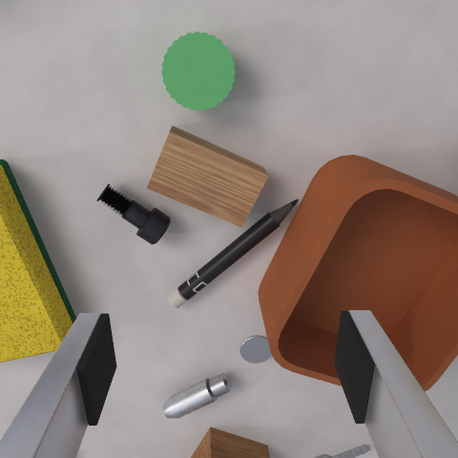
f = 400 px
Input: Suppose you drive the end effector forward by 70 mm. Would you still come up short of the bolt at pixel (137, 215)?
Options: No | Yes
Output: Yes
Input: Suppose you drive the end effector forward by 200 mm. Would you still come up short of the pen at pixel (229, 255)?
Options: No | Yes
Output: No
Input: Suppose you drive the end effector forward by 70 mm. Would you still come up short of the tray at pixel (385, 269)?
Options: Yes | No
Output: Yes
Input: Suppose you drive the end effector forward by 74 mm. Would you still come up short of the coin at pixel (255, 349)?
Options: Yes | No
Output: Yes
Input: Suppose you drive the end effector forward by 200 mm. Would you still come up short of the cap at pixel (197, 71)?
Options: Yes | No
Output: No
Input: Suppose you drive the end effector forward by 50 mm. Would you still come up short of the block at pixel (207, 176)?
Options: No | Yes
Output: Yes
